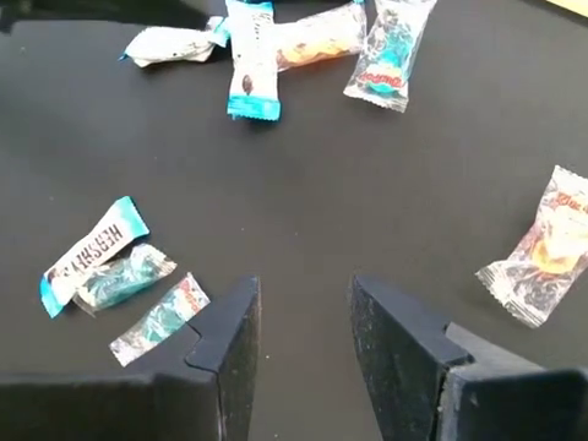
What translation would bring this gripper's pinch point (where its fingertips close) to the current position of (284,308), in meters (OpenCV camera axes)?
(-0.010, 0.035, 0.131)

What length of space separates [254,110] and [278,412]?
0.186m

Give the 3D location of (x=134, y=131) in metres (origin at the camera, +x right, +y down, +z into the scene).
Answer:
(-0.122, -0.068, 0.294)

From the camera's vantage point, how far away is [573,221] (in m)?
0.205

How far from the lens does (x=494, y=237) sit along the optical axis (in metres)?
0.220

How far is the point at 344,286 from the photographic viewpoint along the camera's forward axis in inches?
9.23

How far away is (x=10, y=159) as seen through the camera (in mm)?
320

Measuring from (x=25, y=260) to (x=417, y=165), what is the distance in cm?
29.6

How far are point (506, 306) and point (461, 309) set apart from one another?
22 mm

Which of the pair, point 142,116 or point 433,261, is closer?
point 433,261

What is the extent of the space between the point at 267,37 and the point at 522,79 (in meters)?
0.159

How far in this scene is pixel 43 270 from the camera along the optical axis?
290 mm

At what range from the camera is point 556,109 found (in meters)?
0.225

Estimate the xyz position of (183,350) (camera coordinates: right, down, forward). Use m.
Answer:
(-0.018, 0.021, 0.062)

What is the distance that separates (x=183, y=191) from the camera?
27.4 centimetres

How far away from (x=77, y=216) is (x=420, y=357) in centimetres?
29.3

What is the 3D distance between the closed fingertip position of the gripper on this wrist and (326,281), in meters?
0.130

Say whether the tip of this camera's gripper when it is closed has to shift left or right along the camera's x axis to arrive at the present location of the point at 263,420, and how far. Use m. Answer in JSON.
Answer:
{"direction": "left", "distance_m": 0.022}

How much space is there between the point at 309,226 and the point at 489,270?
10.2 centimetres

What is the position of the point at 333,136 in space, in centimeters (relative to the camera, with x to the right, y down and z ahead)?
(2.5, -5.3, 25.5)

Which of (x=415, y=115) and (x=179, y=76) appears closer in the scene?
(x=415, y=115)

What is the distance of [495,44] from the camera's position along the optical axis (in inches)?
9.50

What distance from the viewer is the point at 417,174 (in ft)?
0.778

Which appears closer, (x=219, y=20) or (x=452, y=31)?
(x=452, y=31)

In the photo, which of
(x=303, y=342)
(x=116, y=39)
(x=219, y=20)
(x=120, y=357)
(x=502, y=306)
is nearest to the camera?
(x=502, y=306)

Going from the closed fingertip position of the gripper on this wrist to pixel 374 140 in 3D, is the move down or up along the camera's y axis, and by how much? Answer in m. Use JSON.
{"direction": "up", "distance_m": 0.068}

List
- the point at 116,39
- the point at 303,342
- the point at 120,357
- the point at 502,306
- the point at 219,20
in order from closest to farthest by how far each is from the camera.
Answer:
the point at 502,306 → the point at 303,342 → the point at 120,357 → the point at 219,20 → the point at 116,39
